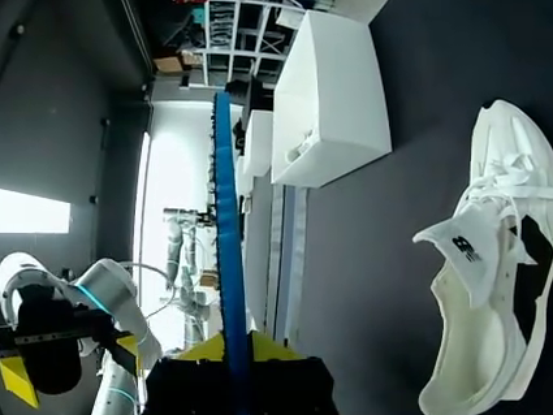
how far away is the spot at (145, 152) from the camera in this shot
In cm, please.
454.4

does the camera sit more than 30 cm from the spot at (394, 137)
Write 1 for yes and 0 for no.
1

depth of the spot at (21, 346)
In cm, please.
14.2

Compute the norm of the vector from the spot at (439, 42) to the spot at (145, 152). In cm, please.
505.8

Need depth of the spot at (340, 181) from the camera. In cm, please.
65.6

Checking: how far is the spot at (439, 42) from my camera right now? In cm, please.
29.5

